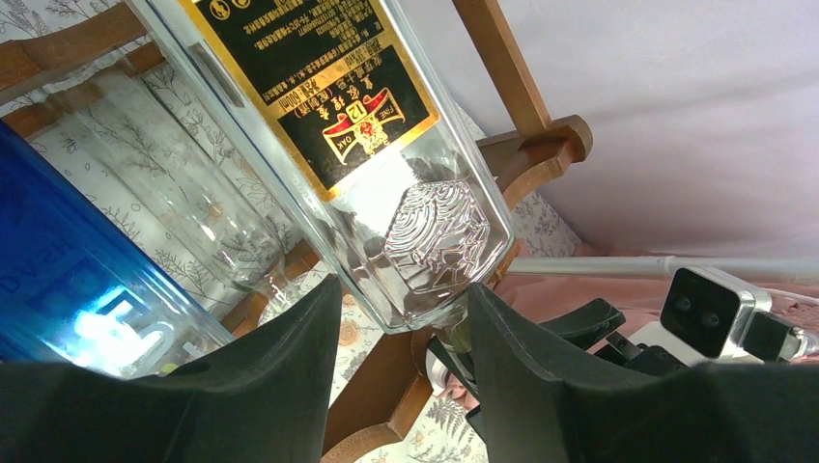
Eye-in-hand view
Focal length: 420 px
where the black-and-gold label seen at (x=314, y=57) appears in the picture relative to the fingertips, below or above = Above
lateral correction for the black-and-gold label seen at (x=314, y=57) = Left
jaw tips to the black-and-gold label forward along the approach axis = 28 millimetres
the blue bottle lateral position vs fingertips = 127 millimetres left
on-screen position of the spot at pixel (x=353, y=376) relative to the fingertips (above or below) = Below
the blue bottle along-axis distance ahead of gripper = 10 millimetres
